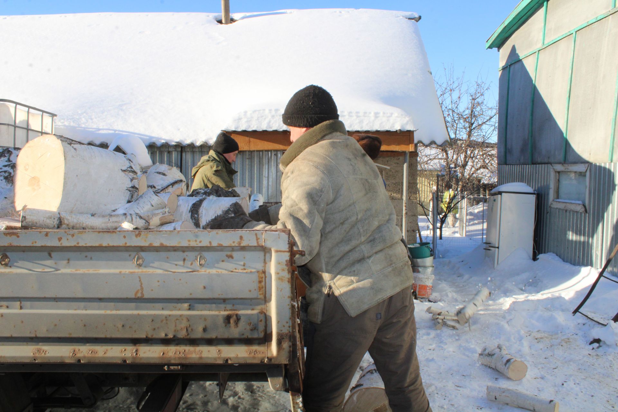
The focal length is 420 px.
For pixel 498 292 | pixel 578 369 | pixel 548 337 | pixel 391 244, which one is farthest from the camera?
pixel 498 292

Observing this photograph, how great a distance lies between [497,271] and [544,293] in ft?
4.25

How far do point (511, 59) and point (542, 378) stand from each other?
25.1 ft

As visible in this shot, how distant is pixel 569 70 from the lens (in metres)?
6.74

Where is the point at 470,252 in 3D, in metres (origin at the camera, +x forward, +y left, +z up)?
(8.49, -3.24, -0.93)

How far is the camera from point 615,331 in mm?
3963

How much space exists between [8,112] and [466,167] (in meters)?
11.3

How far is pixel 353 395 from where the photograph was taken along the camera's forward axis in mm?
2408

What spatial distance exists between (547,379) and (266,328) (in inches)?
107

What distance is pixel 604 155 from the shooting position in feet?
19.2

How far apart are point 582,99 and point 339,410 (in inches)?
254

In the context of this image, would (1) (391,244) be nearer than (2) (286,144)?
Yes

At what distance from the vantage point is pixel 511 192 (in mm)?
7086

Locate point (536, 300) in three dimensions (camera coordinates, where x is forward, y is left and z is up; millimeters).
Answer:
(5082, -2730, -1136)

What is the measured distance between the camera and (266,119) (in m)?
6.79

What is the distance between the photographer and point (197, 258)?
5.79 feet

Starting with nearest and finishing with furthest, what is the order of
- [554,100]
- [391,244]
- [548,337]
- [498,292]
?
[391,244], [548,337], [498,292], [554,100]

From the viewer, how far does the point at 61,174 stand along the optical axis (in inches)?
109

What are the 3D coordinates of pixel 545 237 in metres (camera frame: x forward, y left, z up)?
(7.34, -4.10, -0.54)

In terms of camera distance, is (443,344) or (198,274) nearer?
(198,274)

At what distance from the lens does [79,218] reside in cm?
265

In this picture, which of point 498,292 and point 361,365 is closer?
point 361,365

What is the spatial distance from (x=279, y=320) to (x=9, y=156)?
118 inches
